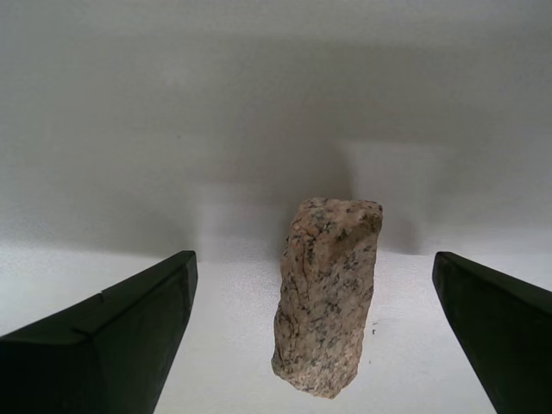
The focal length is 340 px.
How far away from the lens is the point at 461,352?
0.430ft

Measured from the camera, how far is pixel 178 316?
0.091 metres

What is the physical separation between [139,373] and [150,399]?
0.41 inches

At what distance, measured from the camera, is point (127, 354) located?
6.8 centimetres

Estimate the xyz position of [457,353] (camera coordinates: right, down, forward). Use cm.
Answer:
(6.9, 5.7, 13.2)

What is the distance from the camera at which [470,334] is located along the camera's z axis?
88 mm

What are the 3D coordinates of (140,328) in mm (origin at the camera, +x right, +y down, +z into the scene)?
(-31, 26, 73)

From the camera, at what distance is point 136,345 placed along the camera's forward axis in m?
0.071

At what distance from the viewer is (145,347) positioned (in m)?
0.075

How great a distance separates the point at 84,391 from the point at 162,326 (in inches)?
1.04

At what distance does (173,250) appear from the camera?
117 millimetres

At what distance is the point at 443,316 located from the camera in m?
0.127

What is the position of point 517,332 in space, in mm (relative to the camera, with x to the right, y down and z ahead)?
(51, 27, 72)

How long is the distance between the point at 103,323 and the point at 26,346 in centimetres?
1.6

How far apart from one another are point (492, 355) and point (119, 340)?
84mm

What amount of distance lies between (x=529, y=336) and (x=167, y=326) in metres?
0.082

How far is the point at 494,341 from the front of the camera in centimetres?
7.9
